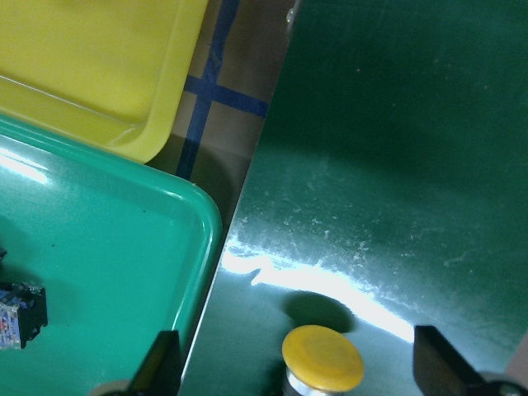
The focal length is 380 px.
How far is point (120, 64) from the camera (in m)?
0.24
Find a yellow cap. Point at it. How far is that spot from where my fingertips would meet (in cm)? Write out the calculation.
Where the fingertips would meet: at (293, 336), depth ≈ 16.0 cm
Yellow cap: at (323, 357), depth ≈ 17.5 cm
Ahead = object depth - fingertip depth = 17.5 - 16.0 = 1.5 cm
Right of the fingertips ≈ 1.5 cm
Down from the fingertips ≈ 1.5 cm
Straight-line distance = sqrt(ahead^2 + right^2 + down^2) = sqrt(1.5^2 + 1.5^2 + 1.5^2) = 2.6 cm
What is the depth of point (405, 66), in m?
0.16
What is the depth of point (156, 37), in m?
0.23
